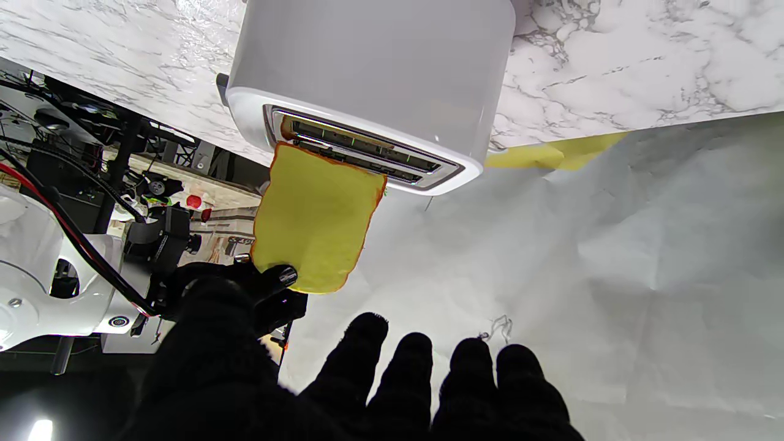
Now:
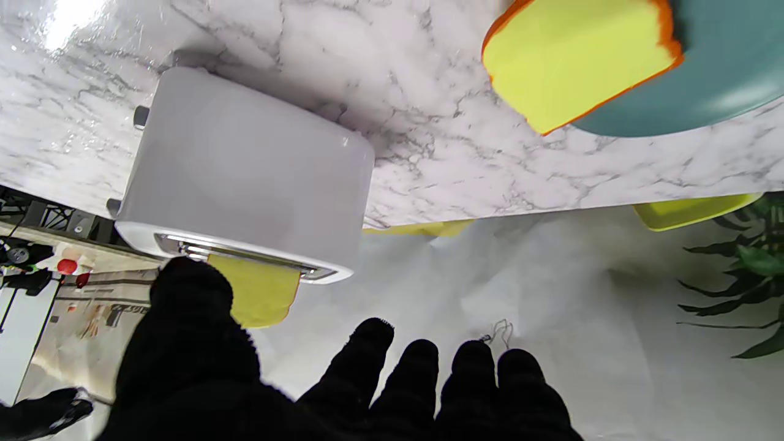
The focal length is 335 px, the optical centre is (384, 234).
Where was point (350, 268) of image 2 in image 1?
[480, 163]
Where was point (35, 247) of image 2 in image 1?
[169, 181]
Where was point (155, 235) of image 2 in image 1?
[264, 107]
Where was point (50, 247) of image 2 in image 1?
[180, 182]
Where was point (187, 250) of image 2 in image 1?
[297, 137]
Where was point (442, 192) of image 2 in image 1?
[589, 90]
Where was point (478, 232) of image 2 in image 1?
[609, 164]
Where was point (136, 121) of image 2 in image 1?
out of view
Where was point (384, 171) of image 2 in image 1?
[517, 59]
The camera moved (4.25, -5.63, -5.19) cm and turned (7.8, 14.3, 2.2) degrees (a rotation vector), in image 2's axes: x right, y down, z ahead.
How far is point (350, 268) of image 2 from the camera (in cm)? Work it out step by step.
Same point in image 1: (480, 163)
Lens distortion: small
With the camera's turn undone = (480, 163) rotated by (-7.8, -14.3, -2.2) degrees = (391, 210)
Parallax in y = 210 − 268 = -58 px
Pixels from centre = 210 − 234 = -24 px
Depth = (focal length × move down − pixels from centre × move ahead) / parallax = (335 × (-5.63) − (-24) × (-5.19)) / (-58) = (-1886.05 − 124.56) / (-58) = -2010.61 / (-58) = 34.7 cm
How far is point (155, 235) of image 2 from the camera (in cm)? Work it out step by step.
Same point in image 1: (264, 107)
Lens distortion: small
With the camera's turn undone = (264, 107) rotated by (-7.8, -14.3, -2.2) degrees = (161, 151)
Parallax in y = 151 − 235 = -84 px
Pixels from centre = 151 − 234 = -83 px
Depth = (focal length × move down − pixels from centre × move ahead) / parallax = (335 × (-5.63) − (-83) × (-5.19)) / (-84) = (-1886.05 − 430.77) / (-84) = -2316.82 / (-84) = 27.6 cm
